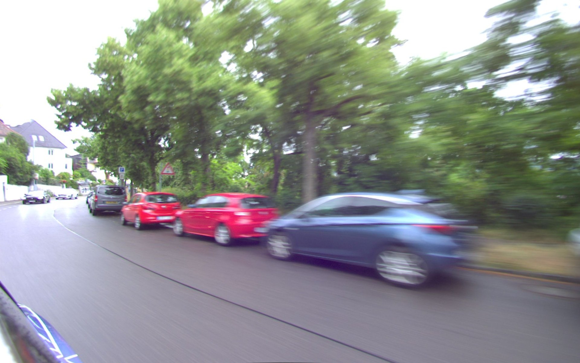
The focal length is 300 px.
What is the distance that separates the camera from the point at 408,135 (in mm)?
9770

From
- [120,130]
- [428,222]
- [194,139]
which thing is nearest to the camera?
[428,222]

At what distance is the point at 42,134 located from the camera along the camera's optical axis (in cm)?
6873

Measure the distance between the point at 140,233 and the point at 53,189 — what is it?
55.9 metres

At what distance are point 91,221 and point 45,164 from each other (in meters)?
68.4

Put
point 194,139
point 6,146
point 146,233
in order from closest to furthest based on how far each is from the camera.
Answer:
point 146,233, point 194,139, point 6,146

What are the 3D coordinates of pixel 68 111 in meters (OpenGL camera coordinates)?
(-10.80, 3.34, -15.01)

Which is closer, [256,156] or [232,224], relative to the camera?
[232,224]

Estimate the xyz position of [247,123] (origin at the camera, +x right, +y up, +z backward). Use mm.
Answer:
(-1351, 1954, -10616)

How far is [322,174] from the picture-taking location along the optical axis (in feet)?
54.9

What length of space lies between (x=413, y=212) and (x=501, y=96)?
4.36 metres

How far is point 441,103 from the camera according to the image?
6.31 metres

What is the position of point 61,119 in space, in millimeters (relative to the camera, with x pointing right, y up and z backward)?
(-11559, 3076, -15567)

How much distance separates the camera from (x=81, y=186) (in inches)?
2581

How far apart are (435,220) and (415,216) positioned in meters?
0.29

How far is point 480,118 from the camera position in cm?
747

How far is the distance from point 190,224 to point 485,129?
330 inches

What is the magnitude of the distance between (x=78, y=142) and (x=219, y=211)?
38.0 metres

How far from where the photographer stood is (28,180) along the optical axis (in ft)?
140

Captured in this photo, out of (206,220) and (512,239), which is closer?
(512,239)

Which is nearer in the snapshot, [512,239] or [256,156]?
[512,239]

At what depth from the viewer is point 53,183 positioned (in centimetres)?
5380

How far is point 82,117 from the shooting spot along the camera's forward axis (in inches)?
623
